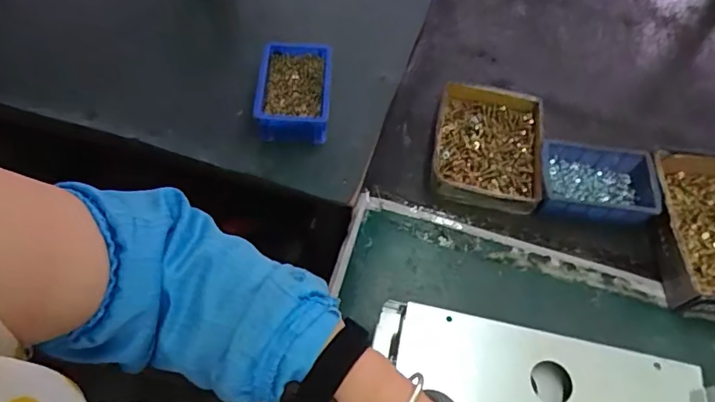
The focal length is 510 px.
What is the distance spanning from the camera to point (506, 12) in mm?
897

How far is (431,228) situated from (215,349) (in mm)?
381

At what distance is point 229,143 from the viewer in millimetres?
744

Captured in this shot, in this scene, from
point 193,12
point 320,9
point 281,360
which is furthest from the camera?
point 320,9

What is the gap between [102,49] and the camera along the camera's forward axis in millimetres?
902

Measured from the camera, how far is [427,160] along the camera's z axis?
0.692 m

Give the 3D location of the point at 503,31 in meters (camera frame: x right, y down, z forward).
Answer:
(0.253, -0.294, 0.883)

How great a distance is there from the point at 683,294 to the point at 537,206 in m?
0.197

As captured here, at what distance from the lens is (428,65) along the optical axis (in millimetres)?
826

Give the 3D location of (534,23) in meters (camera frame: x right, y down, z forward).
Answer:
(0.310, -0.310, 0.887)

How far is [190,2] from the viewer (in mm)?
896

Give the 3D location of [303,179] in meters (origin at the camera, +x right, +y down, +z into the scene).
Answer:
(-0.071, -0.028, 0.678)

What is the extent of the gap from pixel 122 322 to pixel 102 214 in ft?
0.210

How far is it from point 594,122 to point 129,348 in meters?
0.708

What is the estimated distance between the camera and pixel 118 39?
894 millimetres

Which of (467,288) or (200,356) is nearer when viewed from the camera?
(200,356)

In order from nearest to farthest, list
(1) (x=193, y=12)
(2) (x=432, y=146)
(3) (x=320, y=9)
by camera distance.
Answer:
(2) (x=432, y=146)
(1) (x=193, y=12)
(3) (x=320, y=9)

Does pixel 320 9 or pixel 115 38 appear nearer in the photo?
pixel 115 38

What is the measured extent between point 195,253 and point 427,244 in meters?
0.366

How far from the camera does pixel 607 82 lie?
0.889 metres

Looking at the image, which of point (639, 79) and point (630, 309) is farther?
point (639, 79)

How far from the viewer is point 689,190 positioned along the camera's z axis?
27.37 inches

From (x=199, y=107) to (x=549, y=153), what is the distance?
1.812ft
